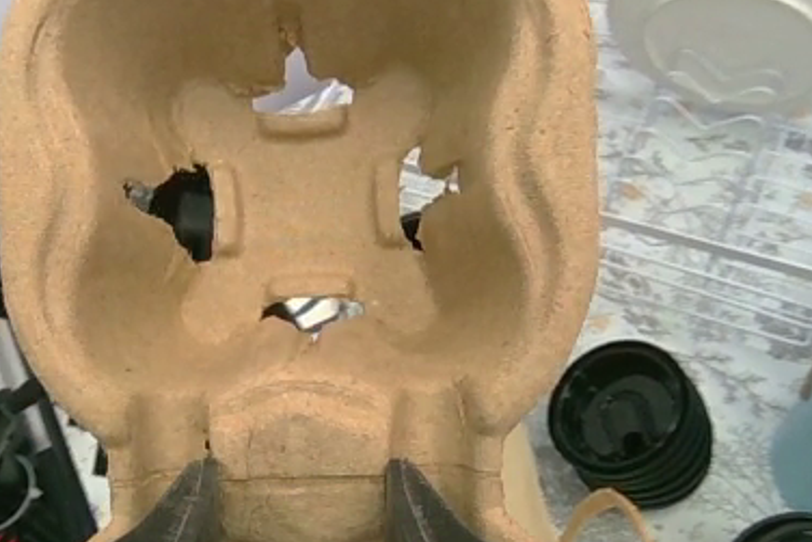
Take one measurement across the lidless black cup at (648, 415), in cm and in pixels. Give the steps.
True size ~ 8.4 cm
Edges: (576, 470), (691, 383)
Apparent size = sqrt((691 - 576)**2 + (470 - 383)**2) = 144 px
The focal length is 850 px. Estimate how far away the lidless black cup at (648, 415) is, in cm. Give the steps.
Distance from the camera = focal length * true size / apparent size = 850 * 8.4 / 144 = 49.6 cm
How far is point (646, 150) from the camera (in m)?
0.726
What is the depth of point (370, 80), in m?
0.184
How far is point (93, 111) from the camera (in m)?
0.161
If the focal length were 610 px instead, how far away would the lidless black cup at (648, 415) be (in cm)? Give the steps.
Distance from the camera = focal length * true size / apparent size = 610 * 8.4 / 144 = 35.6 cm
